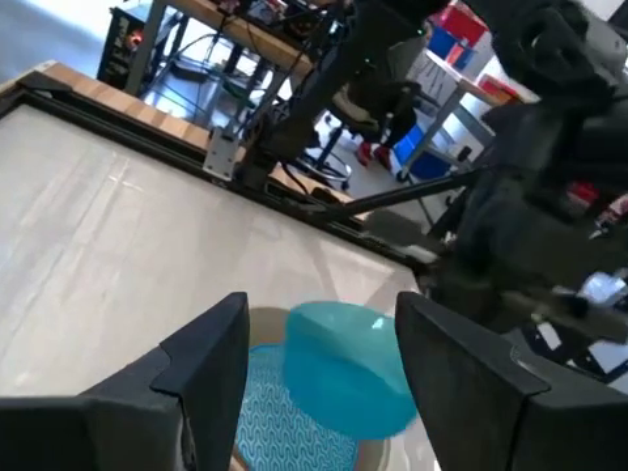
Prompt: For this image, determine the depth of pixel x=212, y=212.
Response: Roughly 63.7cm from the viewpoint.

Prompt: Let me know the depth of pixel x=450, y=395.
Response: The depth is 7.9cm.

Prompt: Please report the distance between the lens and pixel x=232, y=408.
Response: About 8.6cm from the camera.

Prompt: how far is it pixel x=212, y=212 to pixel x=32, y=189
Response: Around 24.2cm.

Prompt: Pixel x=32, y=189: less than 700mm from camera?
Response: yes

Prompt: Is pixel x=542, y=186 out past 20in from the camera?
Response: no

